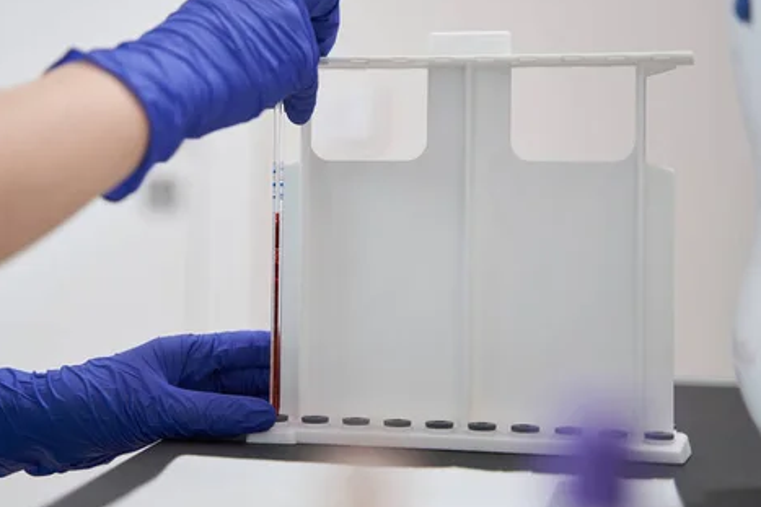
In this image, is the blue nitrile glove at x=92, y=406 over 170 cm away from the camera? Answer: nope
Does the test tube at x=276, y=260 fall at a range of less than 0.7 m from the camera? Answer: nope
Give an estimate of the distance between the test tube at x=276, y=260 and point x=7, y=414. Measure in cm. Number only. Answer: 17.8
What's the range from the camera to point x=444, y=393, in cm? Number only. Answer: 90.8
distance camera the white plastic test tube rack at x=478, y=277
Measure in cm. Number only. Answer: 90.4
